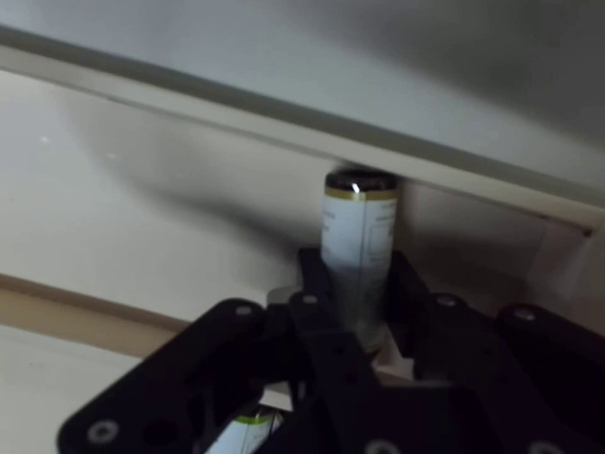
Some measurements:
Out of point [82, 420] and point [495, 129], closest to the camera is point [82, 420].
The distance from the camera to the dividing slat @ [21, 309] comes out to 16 centimeters.
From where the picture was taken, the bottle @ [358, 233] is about 15 centimeters away.
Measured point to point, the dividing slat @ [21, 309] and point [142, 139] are 7 centimeters apart.
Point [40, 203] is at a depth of 16 centimeters.
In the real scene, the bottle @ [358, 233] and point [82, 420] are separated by 10 centimeters, point to point.
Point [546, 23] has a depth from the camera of 16 centimeters.
